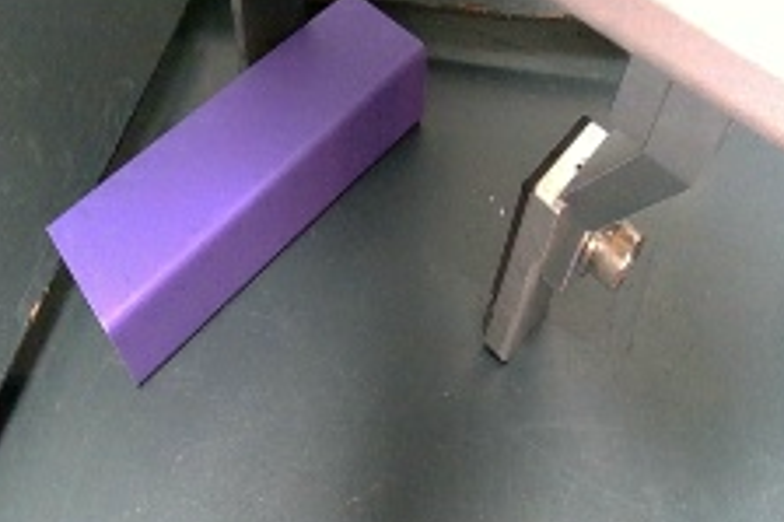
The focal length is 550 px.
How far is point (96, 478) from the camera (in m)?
0.123
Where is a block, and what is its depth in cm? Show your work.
Location: (183, 225)
Endpoints: (93, 307), (393, 23)
Size in pixels = √((393 - 93)² + (307 - 23)²) = 413 px
True size ≈ 9.9 cm
Distance = focal length × true size / size in pixels = 550 × 9.9 / 413 = 13.2 cm
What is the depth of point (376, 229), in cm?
15.1
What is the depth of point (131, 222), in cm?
12.9
